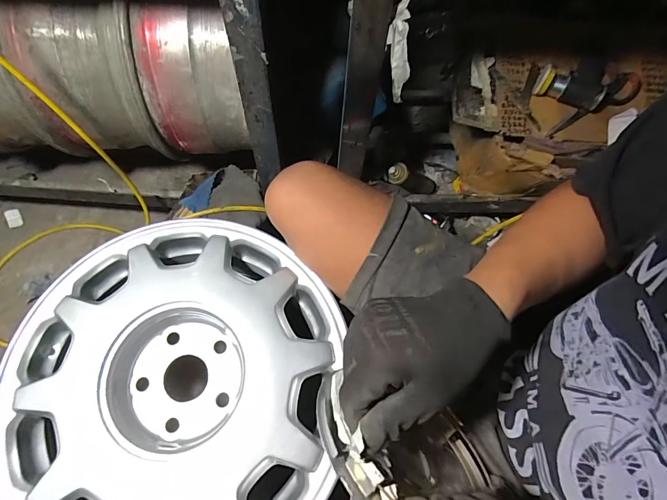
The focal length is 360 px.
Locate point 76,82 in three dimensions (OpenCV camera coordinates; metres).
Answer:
(-0.445, -0.289, 0.577)

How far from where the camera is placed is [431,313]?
0.285m

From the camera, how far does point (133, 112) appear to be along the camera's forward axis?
598mm

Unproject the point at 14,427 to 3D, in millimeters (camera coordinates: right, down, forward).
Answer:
(-376, 210, 402)

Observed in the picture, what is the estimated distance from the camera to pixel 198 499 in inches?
15.22

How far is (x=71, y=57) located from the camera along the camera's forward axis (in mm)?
553

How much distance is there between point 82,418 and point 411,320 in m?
0.392

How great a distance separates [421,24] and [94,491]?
124.5 cm

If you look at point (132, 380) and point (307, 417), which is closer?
point (132, 380)

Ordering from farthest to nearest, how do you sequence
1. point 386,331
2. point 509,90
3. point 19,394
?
point 509,90 → point 19,394 → point 386,331

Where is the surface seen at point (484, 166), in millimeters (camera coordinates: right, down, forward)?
(337, -189, 847)

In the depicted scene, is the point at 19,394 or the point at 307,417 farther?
the point at 307,417

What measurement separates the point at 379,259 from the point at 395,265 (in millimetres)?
20

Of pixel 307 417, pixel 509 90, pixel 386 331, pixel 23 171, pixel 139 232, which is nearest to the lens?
pixel 386 331

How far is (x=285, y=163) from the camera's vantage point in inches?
32.37

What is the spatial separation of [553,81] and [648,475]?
635mm

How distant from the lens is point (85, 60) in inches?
22.13

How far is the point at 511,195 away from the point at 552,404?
646 mm

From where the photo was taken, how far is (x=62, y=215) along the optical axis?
95.2cm

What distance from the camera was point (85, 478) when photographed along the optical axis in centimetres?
38.2

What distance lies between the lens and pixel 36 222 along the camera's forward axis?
945mm

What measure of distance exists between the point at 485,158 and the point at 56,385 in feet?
2.837

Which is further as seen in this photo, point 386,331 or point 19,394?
point 19,394
